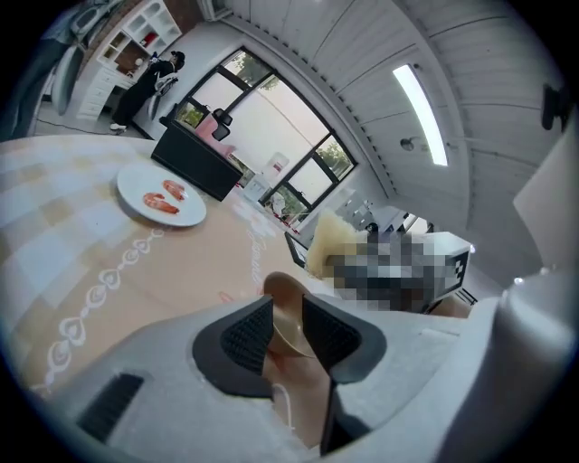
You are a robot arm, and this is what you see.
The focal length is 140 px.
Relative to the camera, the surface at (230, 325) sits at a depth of 0.06 m.
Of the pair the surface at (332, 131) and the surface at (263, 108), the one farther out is the surface at (332, 131).
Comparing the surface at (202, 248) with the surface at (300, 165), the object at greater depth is the surface at (300, 165).
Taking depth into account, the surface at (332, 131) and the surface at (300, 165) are 1.07 m apart.
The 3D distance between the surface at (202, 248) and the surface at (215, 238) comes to 0.04 m.
